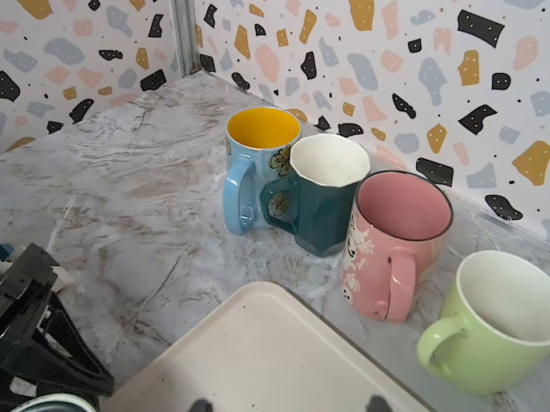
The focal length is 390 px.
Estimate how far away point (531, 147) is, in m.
0.48
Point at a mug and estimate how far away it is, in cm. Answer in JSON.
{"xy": [482, 359], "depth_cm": 30.0}
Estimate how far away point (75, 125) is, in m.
0.62
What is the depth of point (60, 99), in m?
0.66
